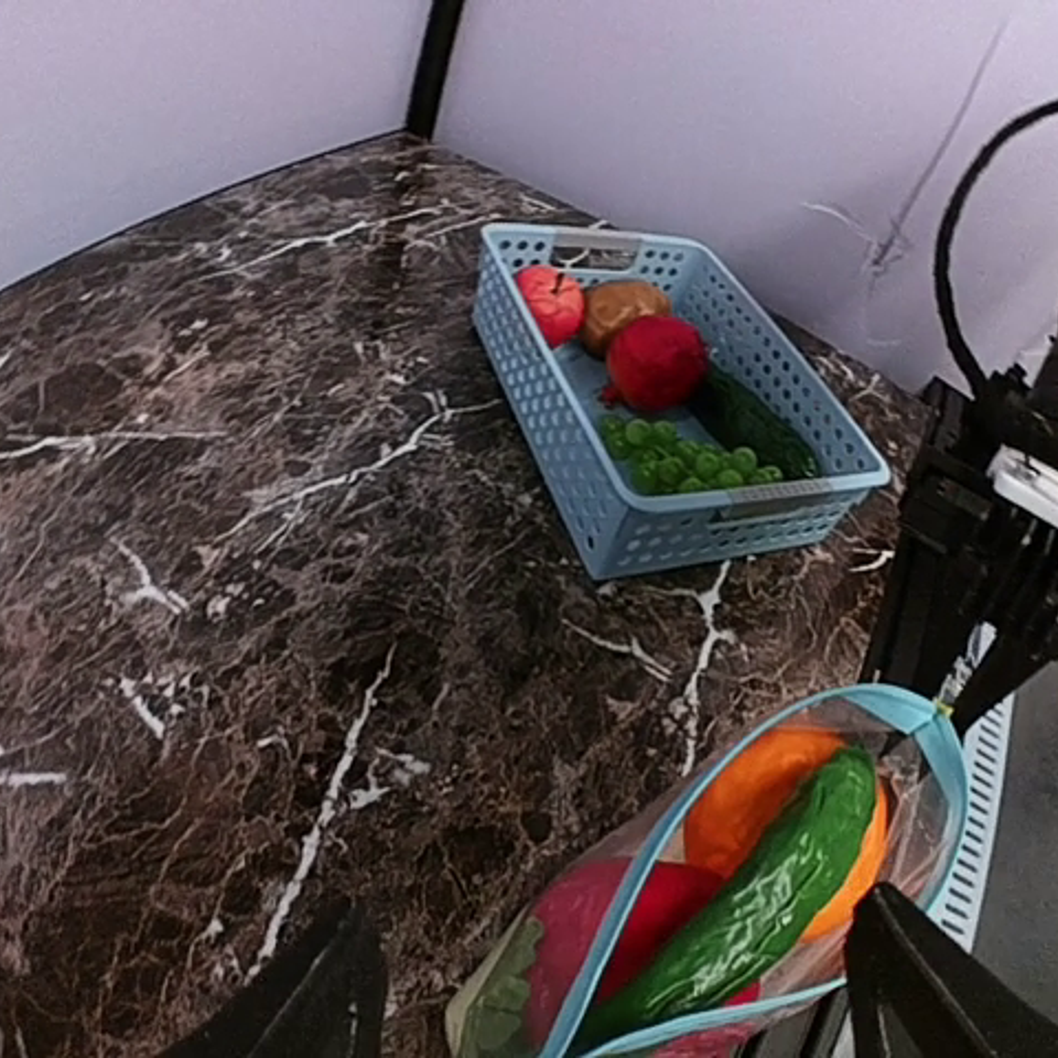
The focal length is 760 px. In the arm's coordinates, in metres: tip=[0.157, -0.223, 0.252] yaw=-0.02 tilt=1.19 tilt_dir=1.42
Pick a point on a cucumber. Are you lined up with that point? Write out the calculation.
Cucumber: pixel (803, 858)
Spot straight below the gripper: (441, 1042)
Offset right in the picture ≈ 0.081 m
Offset up in the picture ≈ 0.042 m
Picture right, in the arm's axes = (cos(yaw), sin(yaw)) = (cos(-0.02), sin(-0.02)) = (1.000, -0.020)
Picture up, in the arm's axes = (-sin(yaw), cos(yaw)) = (0.020, 1.000)
Move = offset right * picture right + offset up * picture up = 0.081 * (1.000, -0.020) + 0.042 * (0.020, 1.000) = (0.082, 0.040) m
Goal = tip + move = (0.157, -0.223) + (0.082, 0.040) = (0.239, -0.183) m
Distance to move = sqrt(0.082^2 + 0.040^2) = 0.091 m
Lined up (within 0.02 m)? 0.091 >= 0.02, so no
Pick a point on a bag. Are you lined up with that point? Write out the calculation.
Bag: pixel (660, 948)
Spot straight below the gripper: (441, 1042)
Offset right in the picture ≈ 0.042 m
Offset up in the picture ≈ 0.018 m
Picture right, in the arm's axes = (cos(yaw), sin(yaw)) = (cos(-0.02), sin(-0.02)) = (1.000, -0.020)
Picture up, in the arm's axes = (-sin(yaw), cos(yaw)) = (0.020, 1.000)
Move = offset right * picture right + offset up * picture up = 0.042 * (1.000, -0.020) + 0.018 * (0.020, 1.000) = (0.042, 0.017) m
Goal = tip + move = (0.157, -0.223) + (0.042, 0.017) = (0.199, -0.206) m
Distance to move = sqrt(0.042^2 + 0.017^2) = 0.045 m
Lined up (within 0.02 m)? 0.045 >= 0.02, so no
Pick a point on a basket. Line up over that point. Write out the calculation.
Basket: pixel (627, 534)
Spot straight below the gripper: (441, 1042)
Offset right in the picture ≈ 0.070 m
Offset up in the picture ≈ 0.259 m
Picture right, in the arm's axes = (cos(yaw), sin(yaw)) = (cos(-0.02), sin(-0.02)) = (1.000, -0.020)
Picture up, in the arm's axes = (-sin(yaw), cos(yaw)) = (0.020, 1.000)
Move = offset right * picture right + offset up * picture up = 0.070 * (1.000, -0.020) + 0.259 * (0.020, 1.000) = (0.075, 0.258) m
Goal = tip + move = (0.157, -0.223) + (0.075, 0.258) = (0.232, 0.035) m
Distance to move = sqrt(0.075^2 + 0.258^2) = 0.269 m
Lined up before the move (within 0.02 m)? 0.269 >= 0.02, so no
